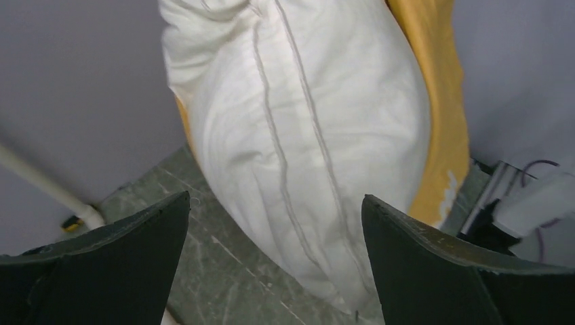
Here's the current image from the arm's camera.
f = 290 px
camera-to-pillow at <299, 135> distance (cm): 19.3
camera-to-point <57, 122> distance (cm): 55.8
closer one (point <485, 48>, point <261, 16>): point <261, 16>
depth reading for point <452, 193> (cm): 31.5
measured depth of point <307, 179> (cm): 18.4
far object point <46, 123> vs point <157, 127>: point <157, 127>
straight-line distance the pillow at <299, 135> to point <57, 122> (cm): 58.3
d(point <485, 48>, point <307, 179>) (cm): 68.3
